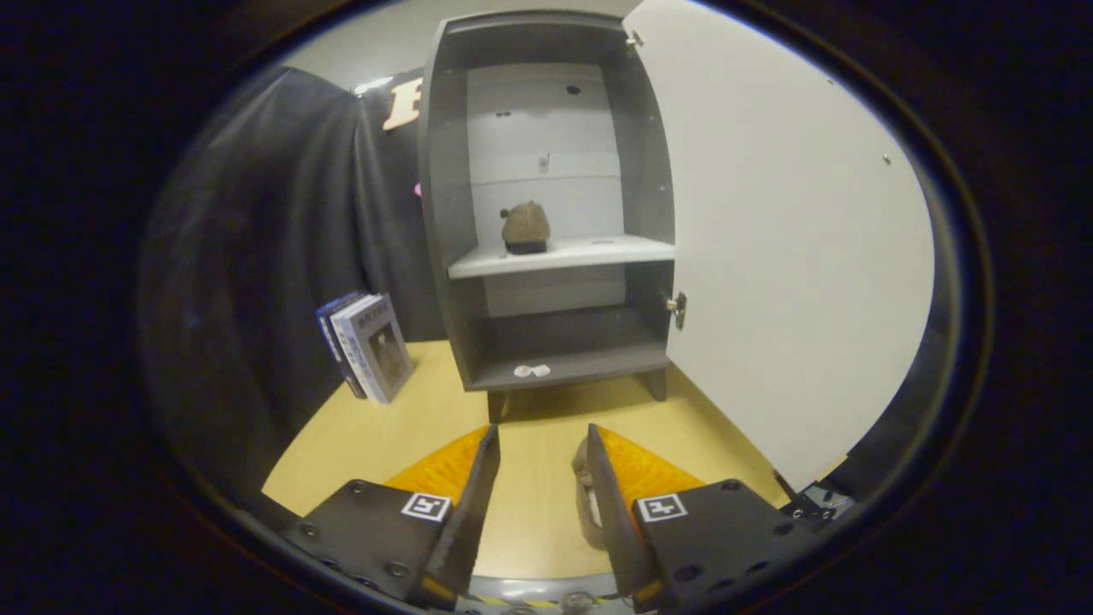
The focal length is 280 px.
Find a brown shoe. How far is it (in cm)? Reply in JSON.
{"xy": [523, 229], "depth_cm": 37.9}
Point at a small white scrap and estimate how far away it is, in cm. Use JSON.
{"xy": [527, 371], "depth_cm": 43.1}
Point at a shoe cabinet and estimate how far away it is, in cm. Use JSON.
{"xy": [444, 196], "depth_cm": 35.4}
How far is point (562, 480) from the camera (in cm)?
33.6
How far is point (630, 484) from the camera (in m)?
0.082
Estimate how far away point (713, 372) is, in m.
0.321
